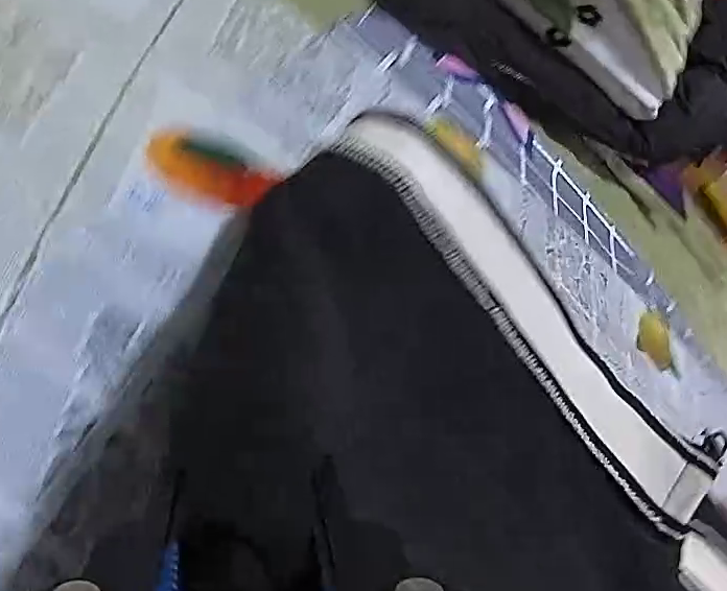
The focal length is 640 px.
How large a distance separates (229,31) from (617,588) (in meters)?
0.32

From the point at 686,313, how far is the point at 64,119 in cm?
68.9

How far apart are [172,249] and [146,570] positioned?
0.13 meters

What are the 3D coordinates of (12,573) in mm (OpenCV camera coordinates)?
(-72, 60, 112)

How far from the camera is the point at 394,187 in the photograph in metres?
0.27

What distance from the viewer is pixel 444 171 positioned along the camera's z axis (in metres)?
0.29

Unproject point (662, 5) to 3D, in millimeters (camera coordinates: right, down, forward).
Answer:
(313, -285, 552)

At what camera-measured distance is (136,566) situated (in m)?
0.08

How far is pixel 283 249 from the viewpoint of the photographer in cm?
21.0

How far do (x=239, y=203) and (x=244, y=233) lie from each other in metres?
0.02

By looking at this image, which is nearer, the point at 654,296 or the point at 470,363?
the point at 470,363

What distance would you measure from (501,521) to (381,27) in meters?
0.37

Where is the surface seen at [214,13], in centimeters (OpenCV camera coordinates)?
(-7.0, -14.3, 29.5)

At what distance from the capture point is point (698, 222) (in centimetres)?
102.8

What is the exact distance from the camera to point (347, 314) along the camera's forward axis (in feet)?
0.71

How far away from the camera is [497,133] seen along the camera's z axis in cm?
50.1

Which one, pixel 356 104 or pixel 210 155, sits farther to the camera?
pixel 356 104

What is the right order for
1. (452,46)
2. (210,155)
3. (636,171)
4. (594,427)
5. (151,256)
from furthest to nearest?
(636,171)
(452,46)
(594,427)
(210,155)
(151,256)

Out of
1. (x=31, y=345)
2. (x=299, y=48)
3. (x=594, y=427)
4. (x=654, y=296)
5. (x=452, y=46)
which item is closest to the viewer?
(x=31, y=345)

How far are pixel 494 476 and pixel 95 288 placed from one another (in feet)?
0.51

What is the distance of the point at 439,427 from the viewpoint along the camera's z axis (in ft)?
0.73

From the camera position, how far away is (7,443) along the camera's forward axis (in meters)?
0.13

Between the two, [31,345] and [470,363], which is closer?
[31,345]
